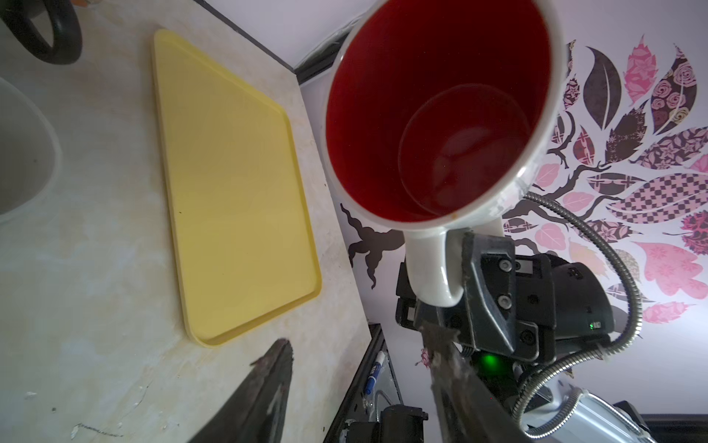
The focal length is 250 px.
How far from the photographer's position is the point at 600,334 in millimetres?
191

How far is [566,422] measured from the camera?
24.8 cm

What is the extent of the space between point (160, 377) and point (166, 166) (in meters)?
0.202

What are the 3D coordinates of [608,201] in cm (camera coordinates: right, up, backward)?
(54.4, 1.9, -53.8)

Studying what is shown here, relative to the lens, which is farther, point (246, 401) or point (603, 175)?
point (603, 175)

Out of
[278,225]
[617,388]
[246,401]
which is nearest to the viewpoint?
[246,401]

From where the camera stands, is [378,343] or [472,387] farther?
[378,343]

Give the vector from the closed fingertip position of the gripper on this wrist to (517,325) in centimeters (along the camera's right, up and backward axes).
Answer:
(9.8, -1.5, -5.8)

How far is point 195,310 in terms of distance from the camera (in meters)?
0.273

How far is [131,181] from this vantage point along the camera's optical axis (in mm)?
253

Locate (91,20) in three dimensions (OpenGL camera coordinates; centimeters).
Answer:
(-27.9, 18.4, -25.7)

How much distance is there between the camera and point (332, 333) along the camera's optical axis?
1.665 ft

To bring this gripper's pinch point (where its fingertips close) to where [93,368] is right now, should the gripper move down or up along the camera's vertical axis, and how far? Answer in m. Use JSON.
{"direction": "down", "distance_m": 0.065}

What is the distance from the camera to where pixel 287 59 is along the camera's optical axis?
2.218 feet

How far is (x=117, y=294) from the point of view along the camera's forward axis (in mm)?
219

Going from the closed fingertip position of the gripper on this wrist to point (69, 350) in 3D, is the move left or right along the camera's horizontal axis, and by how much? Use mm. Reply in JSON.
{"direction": "left", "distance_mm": 216}

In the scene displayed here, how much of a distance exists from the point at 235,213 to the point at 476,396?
0.363m

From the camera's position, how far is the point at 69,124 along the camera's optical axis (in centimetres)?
22.0

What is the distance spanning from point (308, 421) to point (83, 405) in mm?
290

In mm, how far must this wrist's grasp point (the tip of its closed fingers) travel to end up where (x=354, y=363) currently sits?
534

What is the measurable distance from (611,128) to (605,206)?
0.157 metres

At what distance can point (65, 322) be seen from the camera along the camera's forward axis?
18.8 centimetres

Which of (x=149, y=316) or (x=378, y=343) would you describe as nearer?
(x=149, y=316)

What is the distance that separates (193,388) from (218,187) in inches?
8.67

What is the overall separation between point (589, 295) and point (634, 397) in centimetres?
64.6

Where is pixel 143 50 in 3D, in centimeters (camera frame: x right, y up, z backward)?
(-26.1, 18.1, -30.0)

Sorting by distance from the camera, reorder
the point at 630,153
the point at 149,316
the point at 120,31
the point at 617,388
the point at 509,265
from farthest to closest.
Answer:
1. the point at 617,388
2. the point at 630,153
3. the point at 120,31
4. the point at 149,316
5. the point at 509,265
